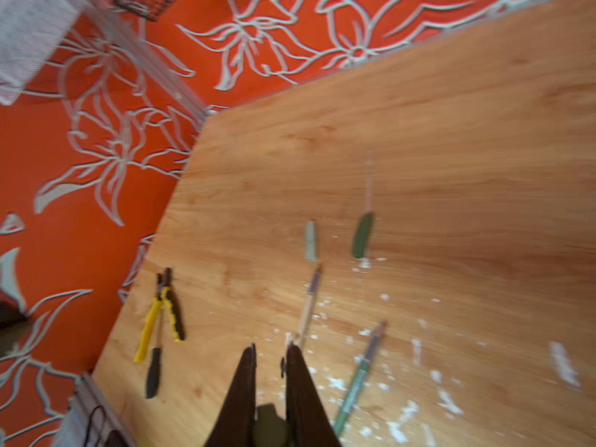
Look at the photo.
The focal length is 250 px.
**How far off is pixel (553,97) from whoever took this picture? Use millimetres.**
309 millimetres

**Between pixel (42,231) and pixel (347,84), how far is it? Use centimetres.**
69.6 centimetres

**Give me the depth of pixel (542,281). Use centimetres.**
25.3 centimetres

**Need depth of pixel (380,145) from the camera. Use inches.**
15.6 inches

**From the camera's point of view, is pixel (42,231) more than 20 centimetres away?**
yep

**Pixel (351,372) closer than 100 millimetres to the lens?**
nope

